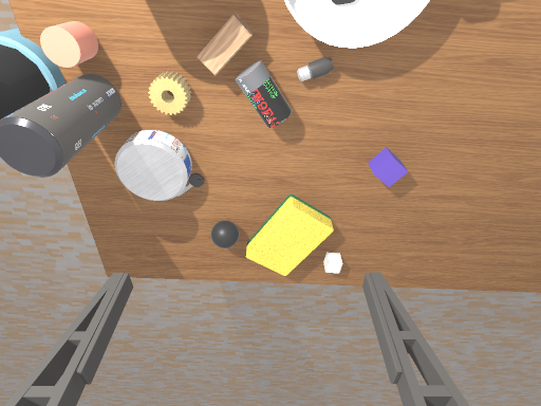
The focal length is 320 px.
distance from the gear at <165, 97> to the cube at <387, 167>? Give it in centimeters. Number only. 26.5
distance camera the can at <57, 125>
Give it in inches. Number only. 10.3
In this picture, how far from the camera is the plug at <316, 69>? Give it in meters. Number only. 0.330
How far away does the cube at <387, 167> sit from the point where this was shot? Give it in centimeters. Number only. 38.3
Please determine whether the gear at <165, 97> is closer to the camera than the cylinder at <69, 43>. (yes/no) no
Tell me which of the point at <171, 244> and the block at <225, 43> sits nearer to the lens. block at <225, 43>
